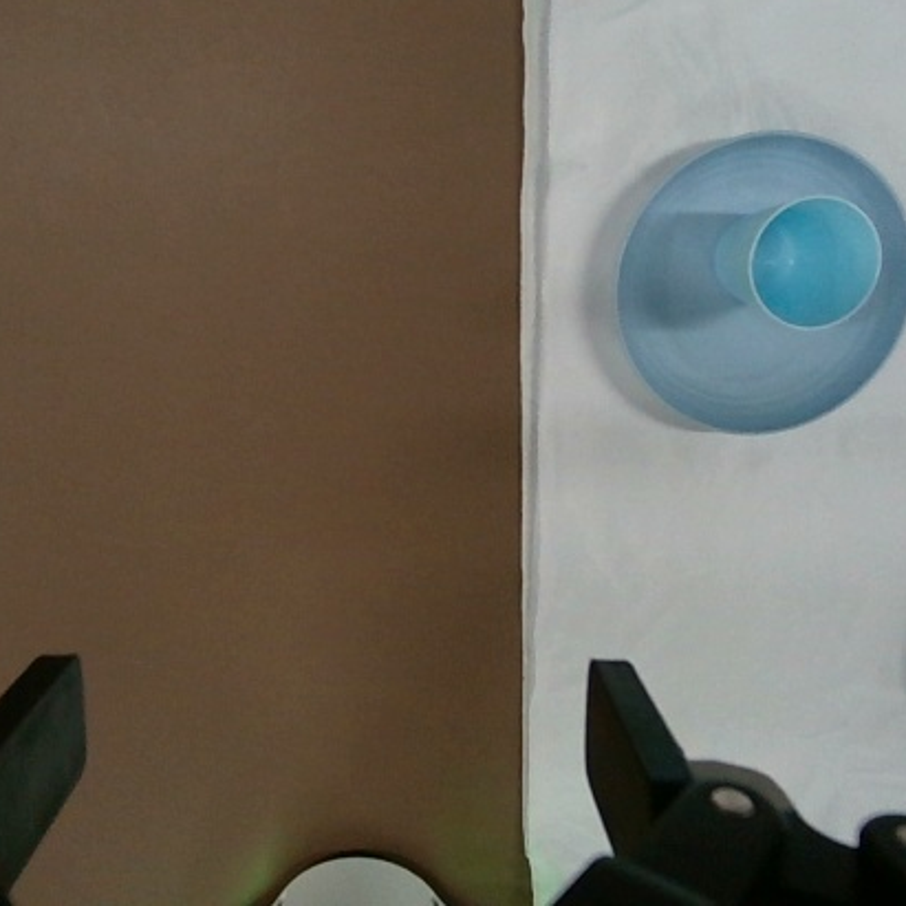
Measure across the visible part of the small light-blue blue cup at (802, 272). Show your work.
Real size ~ 8.0 cm
Edge pixels: (782, 206), (819, 327)
Apparent size = sqrt((819 - 782)**2 + (327 - 206)**2) = 127 px
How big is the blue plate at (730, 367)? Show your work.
Real size ~ 20.0 cm
Edge pixels: (656, 391), (876, 172)
Apparent size = sqrt((876 - 656)**2 + (391 - 172)**2) = 310 px
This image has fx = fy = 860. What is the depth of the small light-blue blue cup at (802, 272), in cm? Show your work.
Distance = focal length * real size / apparent size = 860 * 8.0 / 127 = 54.2 cm
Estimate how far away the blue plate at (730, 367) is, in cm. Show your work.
Distance = focal length * real size / apparent size = 860 * 20.0 / 310 = 55.5 cm
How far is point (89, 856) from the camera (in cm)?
68.2
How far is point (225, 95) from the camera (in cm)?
55.3
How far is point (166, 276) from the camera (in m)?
0.579
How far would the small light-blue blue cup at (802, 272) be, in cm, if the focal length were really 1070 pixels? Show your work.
Distance = focal length * real size / apparent size = 1070 * 8.0 / 127 = 67.4 cm
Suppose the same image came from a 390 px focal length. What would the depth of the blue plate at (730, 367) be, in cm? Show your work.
Distance = focal length * real size / apparent size = 390 * 20.0 / 310 = 25.2 cm
